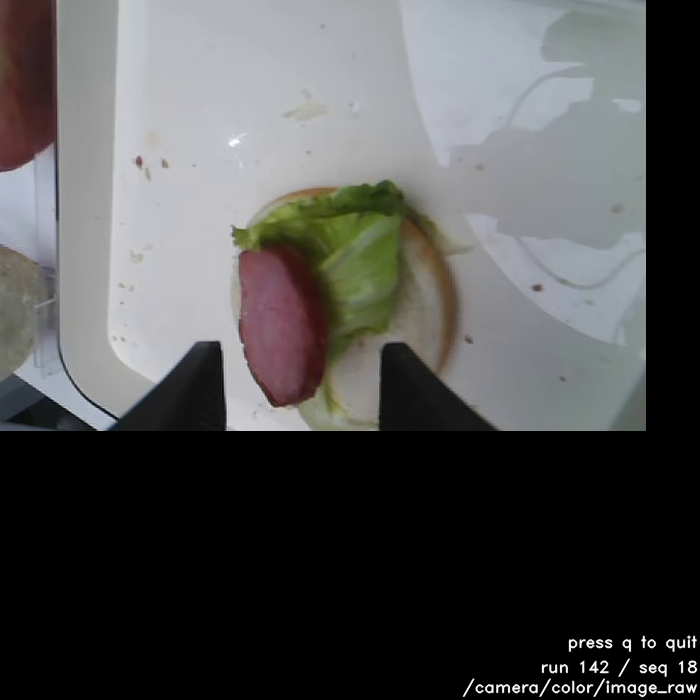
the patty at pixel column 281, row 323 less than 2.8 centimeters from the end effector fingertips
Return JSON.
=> {"estimate": false}
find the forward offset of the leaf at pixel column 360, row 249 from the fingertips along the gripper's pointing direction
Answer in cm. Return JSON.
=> {"estimate_cm": 4.7}
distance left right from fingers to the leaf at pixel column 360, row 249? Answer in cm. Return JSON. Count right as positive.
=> {"right_cm": 1.9}
